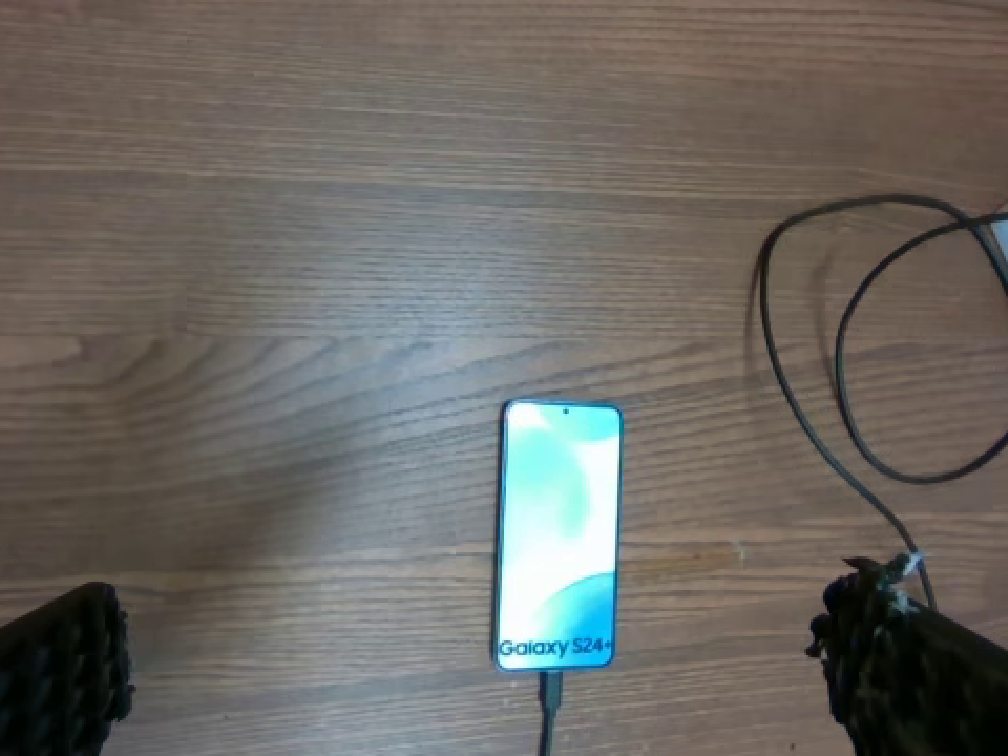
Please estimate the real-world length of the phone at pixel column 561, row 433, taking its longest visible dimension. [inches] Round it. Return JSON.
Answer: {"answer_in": 6}
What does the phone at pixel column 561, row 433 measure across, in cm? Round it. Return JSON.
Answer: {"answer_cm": 7}
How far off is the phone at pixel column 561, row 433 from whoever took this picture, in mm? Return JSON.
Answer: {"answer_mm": 407}
